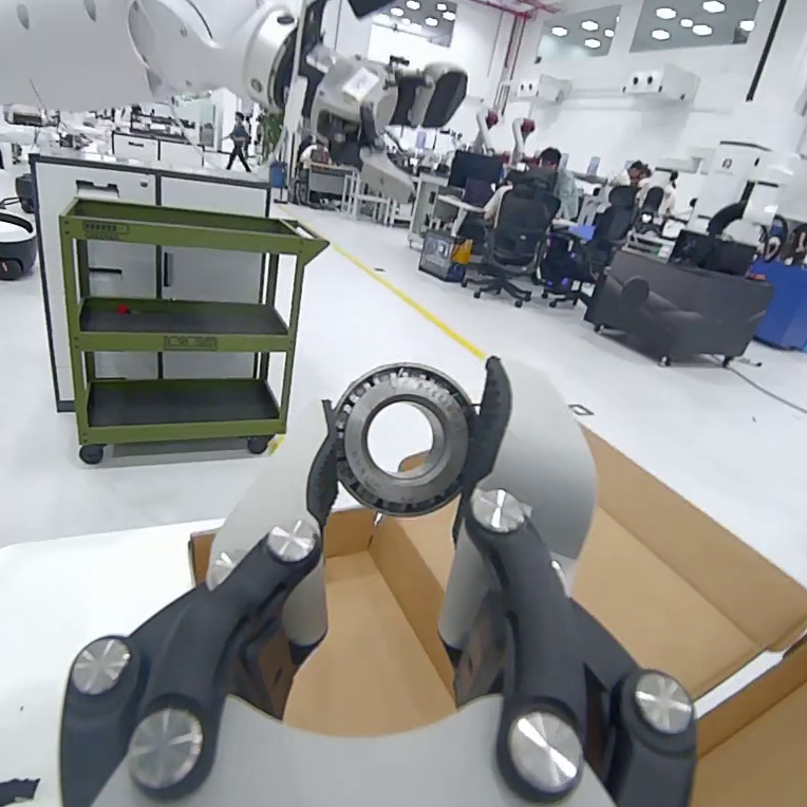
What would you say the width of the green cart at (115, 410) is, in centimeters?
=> Somewhere near 62.3 cm.
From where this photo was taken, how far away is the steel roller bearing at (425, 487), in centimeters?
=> Roughly 12.1 cm.
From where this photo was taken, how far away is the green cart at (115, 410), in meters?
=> It's roughly 1.620 m from the lens.
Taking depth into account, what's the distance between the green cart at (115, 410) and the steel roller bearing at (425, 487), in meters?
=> Somewhere around 1.735 m.
